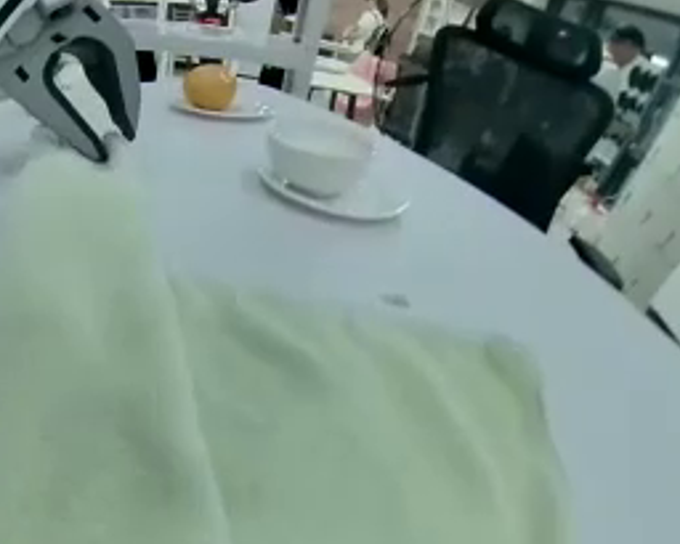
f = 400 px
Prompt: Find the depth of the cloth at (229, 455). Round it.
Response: 16 cm

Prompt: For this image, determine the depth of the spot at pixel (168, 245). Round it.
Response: 27 cm

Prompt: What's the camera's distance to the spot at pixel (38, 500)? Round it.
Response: 11 cm

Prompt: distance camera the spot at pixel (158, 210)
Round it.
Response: 31 cm

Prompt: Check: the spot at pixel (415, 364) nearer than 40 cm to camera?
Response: yes

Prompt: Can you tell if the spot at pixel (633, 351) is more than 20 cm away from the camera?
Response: yes

